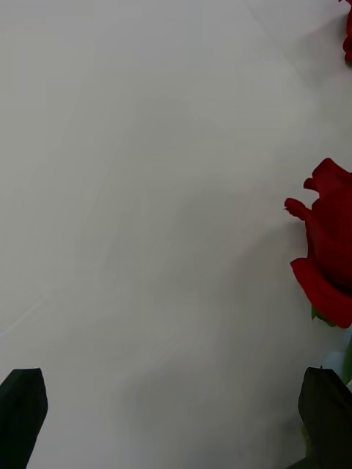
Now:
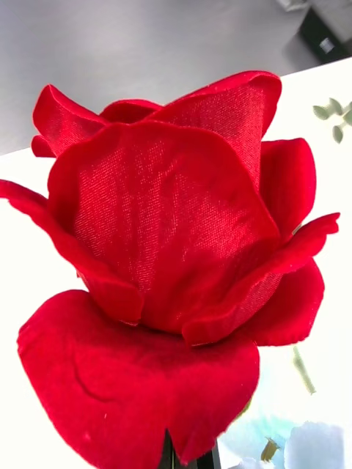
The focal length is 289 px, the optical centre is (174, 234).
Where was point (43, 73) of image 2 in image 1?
out of view
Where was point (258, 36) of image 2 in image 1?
out of view
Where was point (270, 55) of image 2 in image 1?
out of view
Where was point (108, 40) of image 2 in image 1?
out of view
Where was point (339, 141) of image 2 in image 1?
out of view
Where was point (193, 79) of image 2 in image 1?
out of view
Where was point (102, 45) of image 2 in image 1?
out of view
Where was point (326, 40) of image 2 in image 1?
out of view
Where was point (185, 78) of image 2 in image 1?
out of view
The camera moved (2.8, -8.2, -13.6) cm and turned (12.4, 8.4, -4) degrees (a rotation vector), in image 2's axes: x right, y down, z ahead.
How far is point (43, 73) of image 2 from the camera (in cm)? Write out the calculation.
Match in image 1: out of view, so can't triangulate
Depth by eye ≈ 148.3 cm
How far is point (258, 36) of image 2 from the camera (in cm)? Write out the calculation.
Match in image 1: out of view, so can't triangulate
Depth by eye ≈ 186.1 cm
